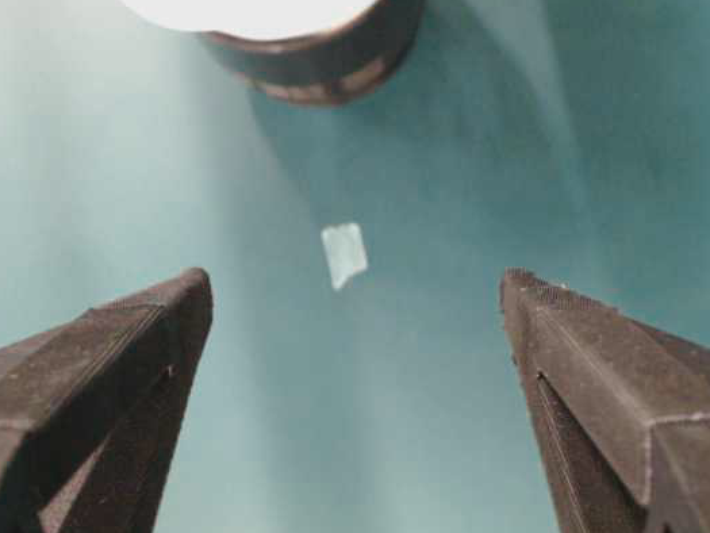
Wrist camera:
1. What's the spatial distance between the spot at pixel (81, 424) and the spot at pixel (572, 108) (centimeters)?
approximately 22.1 centimetres
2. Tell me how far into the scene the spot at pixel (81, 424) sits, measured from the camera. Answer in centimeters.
approximately 9.6 centimetres
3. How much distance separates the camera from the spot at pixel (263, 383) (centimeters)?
approximately 28.1 centimetres
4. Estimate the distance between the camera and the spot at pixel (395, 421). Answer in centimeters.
approximately 27.8 centimetres
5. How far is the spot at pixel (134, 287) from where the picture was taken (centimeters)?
approximately 28.5 centimetres
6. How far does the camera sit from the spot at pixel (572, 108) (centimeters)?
approximately 28.1 centimetres
